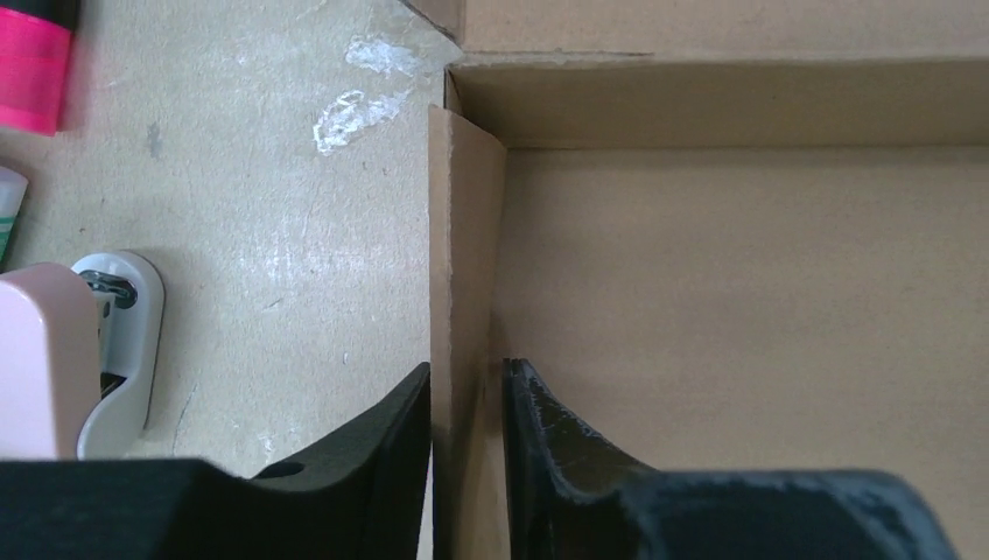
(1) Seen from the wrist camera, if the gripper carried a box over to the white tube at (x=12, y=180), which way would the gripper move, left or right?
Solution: left
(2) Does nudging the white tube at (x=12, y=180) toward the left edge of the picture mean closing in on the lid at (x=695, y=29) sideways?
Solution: no
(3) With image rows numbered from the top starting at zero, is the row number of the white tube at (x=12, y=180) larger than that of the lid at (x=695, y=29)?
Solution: yes
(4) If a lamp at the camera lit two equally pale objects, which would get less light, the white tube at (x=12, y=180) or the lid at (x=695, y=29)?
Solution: the white tube
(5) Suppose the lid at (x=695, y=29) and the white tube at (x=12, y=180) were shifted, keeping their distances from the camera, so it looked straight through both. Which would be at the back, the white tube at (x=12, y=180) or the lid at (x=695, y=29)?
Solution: the white tube
